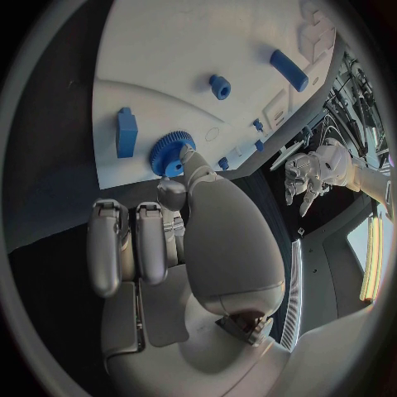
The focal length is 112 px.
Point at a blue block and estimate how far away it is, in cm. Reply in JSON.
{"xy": [126, 133], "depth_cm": 5.7}
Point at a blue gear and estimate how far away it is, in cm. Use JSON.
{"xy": [169, 154], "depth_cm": 11.6}
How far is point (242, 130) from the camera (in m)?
0.179
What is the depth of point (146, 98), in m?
0.066
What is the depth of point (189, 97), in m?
0.073
